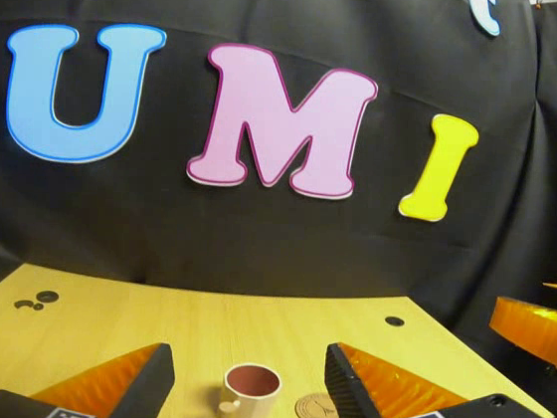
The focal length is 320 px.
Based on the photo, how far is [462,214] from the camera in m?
0.801

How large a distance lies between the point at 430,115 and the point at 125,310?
839mm

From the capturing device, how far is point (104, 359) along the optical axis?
420 millimetres

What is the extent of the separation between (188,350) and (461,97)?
89.0 cm

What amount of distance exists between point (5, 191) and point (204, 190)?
1.471ft

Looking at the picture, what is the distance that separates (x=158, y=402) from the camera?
0.109m

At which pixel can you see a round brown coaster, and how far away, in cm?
(317, 410), 41.4 cm

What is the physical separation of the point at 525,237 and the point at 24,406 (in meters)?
1.117

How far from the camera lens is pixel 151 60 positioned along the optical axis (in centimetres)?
49.3

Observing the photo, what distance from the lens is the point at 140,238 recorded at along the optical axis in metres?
0.630

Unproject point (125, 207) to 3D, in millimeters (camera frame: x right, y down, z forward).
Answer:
(-309, -3, 595)

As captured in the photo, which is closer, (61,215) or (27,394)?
(27,394)

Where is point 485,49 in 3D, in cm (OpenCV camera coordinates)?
(58.1, -49.0, 63.1)

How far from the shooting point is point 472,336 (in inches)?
33.10

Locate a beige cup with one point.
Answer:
(249,394)

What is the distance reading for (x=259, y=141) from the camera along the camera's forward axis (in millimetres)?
605

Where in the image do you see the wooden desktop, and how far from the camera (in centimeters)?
[97, 328], 49.1 centimeters

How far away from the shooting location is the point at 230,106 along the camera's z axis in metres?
0.566

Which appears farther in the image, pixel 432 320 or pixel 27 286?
pixel 432 320

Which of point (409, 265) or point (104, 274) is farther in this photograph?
point (409, 265)
